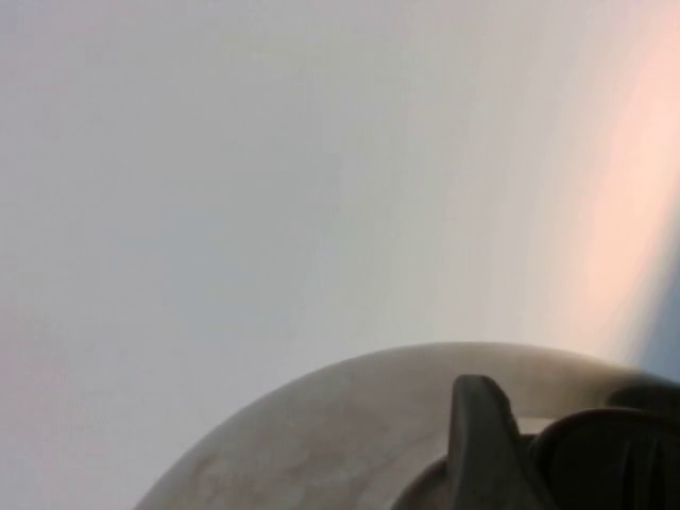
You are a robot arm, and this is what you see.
Quick sanity check: the point at (482, 475) more than 11 centimetres out from the camera? (Y/N)
=> N
